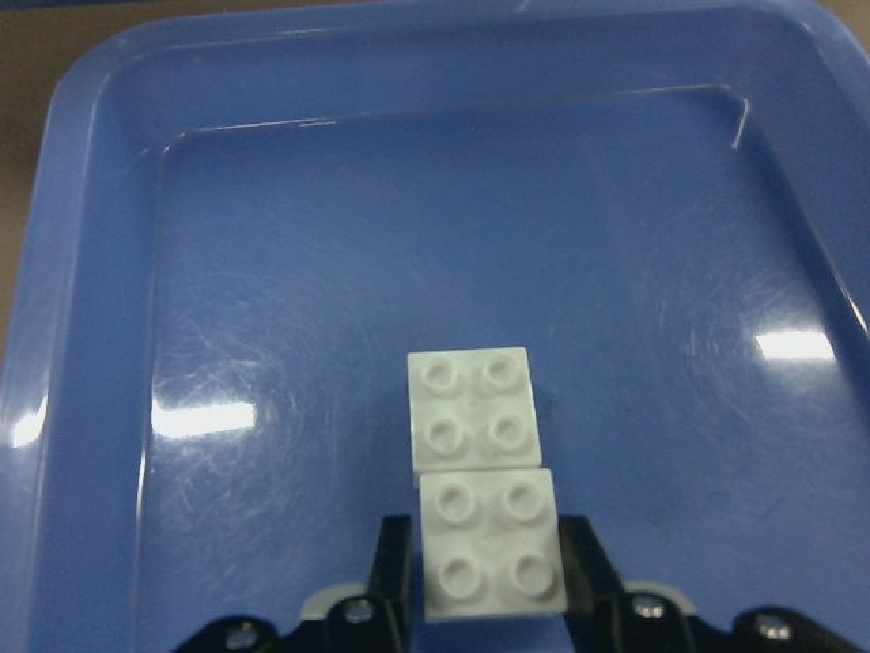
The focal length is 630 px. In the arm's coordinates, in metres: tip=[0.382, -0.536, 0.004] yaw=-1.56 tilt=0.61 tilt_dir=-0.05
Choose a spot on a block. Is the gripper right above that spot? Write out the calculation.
Block: pixel (491, 531)
Where the gripper would land: (485, 558)
Gap right in the image: about -0.001 m
Gap up in the image: about 0.003 m
Image right, in the arm's axes = (cos(yaw), sin(yaw)) = (cos(-1.56), sin(-1.56)) = (0.011, -1.000)
Image up, in the arm's axes = (-sin(yaw), cos(yaw)) = (1.000, 0.011)
Move = gap right * image right + gap up * image up = -0.001 * (0.011, -1.000) + 0.003 * (1.000, 0.011) = (0.003, 0.001) m
New position = tip + move = (0.382, -0.536) + (0.003, 0.001) = (0.385, -0.535) m
Length of the move = sqrt(0.003^2 + 0.001^2) = 0.003 m
Lined up (within 0.02 m)? 0.003 < 0.02, so yes
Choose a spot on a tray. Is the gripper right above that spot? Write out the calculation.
Tray: pixel (288, 200)
Where the gripper would land: (485, 558)
Gap right in the image: about -0.061 m
Gap up in the image: about 0.116 m
Image right, in the arm's axes = (cos(yaw), sin(yaw)) = (cos(-1.56), sin(-1.56)) = (0.011, -1.000)
Image up, in the arm's axes = (-sin(yaw), cos(yaw)) = (1.000, 0.011)
Move = gap right * image right + gap up * image up = -0.061 * (0.011, -1.000) + 0.116 * (1.000, 0.011) = (0.115, 0.062) m
New position = tip + move = (0.382, -0.536) + (0.115, 0.062) = (0.497, -0.474) m
Length of the move = sqrt(0.115^2 + 0.062^2) = 0.131 m
Lined up (within 0.02 m)? 0.131 >= 0.02, so no
